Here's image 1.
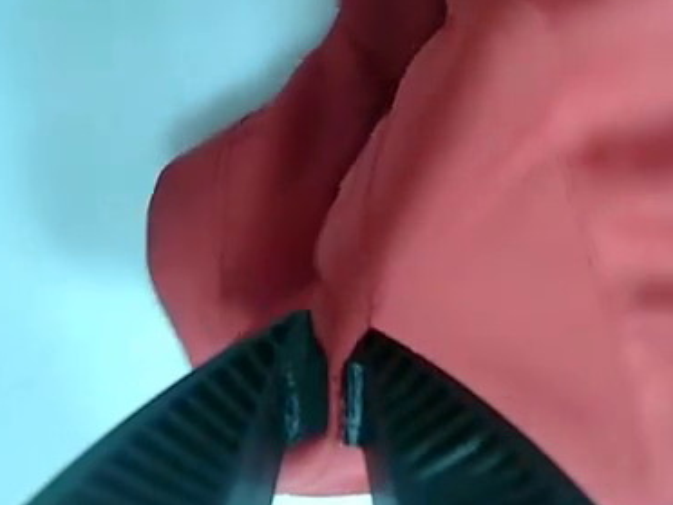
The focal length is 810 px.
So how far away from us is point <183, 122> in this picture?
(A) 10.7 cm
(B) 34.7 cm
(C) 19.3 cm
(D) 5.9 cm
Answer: C
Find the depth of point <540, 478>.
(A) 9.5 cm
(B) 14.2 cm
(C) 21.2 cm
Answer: A
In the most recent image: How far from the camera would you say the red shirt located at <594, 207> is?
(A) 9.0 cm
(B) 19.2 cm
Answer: B
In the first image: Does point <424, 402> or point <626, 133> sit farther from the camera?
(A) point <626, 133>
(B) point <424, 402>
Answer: A
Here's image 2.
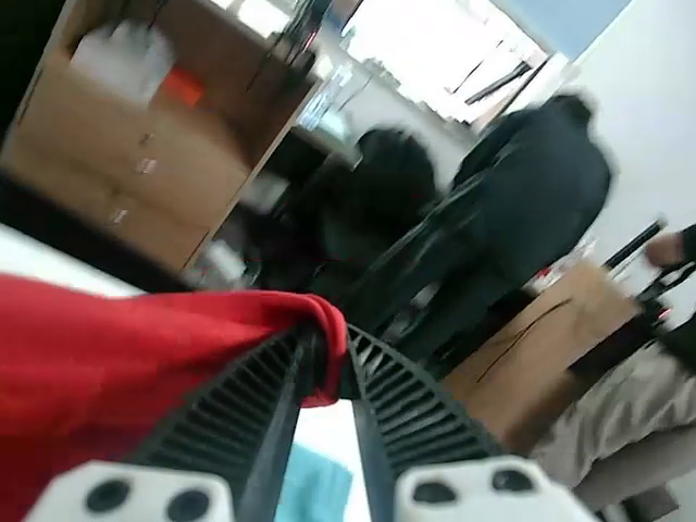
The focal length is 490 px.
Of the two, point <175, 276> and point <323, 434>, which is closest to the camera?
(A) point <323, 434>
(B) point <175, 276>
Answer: A
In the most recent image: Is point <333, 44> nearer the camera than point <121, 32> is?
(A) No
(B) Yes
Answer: A
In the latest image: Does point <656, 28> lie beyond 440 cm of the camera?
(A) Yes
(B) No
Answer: B
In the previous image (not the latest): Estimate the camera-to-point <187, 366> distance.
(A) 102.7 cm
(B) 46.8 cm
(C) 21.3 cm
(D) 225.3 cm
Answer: C
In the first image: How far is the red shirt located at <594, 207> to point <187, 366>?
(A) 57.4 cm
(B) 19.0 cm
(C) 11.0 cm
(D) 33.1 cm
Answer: C
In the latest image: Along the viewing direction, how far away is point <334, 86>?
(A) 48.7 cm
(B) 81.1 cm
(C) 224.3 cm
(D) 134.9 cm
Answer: C
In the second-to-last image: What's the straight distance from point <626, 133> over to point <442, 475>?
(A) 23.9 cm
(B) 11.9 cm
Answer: B
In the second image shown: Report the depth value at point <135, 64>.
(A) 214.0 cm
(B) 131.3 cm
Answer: B
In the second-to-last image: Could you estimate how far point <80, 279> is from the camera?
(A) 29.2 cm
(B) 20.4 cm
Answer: B
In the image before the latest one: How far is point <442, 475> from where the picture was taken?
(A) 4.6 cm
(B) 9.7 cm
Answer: B
